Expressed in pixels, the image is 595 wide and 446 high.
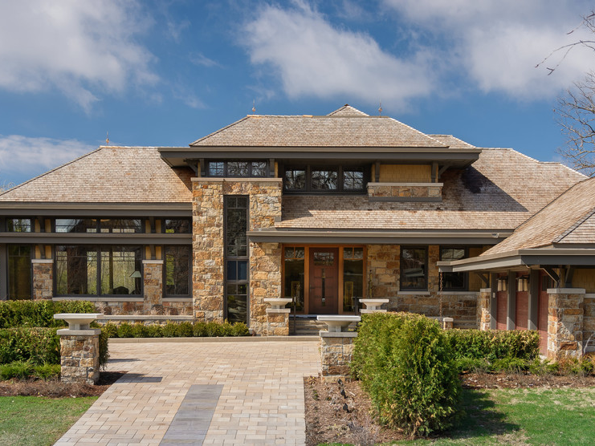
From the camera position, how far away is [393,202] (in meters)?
19.5

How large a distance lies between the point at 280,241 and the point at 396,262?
4.16 metres

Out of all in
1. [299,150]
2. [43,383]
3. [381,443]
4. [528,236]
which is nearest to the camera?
[381,443]

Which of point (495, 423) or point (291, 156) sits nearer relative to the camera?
point (495, 423)

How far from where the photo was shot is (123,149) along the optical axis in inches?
893

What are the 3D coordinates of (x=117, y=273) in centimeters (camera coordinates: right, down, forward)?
(-642, 182, 1930)

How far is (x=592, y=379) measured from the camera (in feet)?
33.6

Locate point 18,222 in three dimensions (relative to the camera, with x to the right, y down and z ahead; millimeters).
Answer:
(-9892, -16, 19062)

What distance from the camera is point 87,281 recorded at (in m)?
19.2

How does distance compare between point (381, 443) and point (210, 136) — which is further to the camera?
point (210, 136)

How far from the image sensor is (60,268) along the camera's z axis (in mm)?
19133

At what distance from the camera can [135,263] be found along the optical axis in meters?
19.3

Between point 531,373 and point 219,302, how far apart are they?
10285 millimetres

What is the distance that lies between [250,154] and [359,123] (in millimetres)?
4871

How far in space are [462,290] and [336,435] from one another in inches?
474

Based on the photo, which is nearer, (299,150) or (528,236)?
(528,236)

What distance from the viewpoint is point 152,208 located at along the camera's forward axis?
18.7 metres

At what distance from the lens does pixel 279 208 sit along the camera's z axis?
59.7ft

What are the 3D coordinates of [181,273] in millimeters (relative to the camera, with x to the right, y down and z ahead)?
(-4131, 1777, 19249)

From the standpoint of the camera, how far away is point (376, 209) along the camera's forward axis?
19164 mm

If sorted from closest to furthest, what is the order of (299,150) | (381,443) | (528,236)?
(381,443), (528,236), (299,150)

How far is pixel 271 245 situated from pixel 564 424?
11.2 meters

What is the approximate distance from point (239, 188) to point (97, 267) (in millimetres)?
5947
